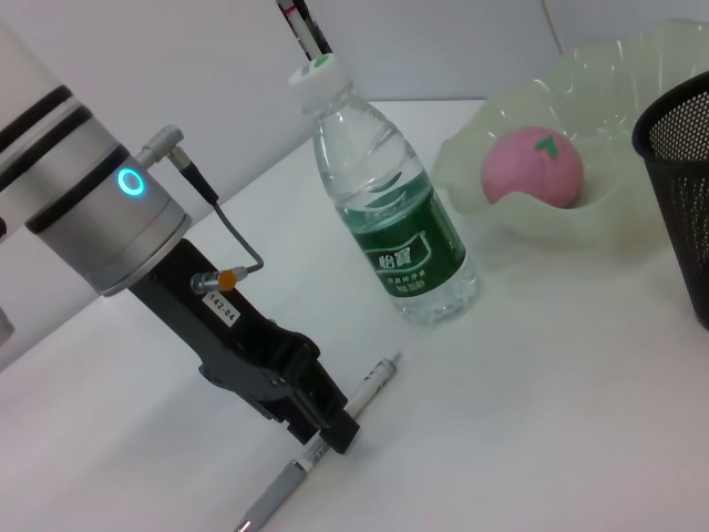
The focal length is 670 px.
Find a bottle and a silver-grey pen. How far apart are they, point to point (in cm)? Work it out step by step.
Bottle: pixel (393, 227), depth ≈ 40.4 cm
Silver-grey pen: pixel (371, 382), depth ≈ 42.0 cm
Offset across the image ≈ 9.7 cm
Depth offset = 42.0 - 40.4 = 1.6 cm
Straight-line distance = sqrt(offset across the image^2 + depth offset^2) = sqrt(9.7^2 + 1.6^2) = 9.8 cm
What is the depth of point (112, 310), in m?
0.77
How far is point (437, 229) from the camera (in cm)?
41.4
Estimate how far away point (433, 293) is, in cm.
42.9
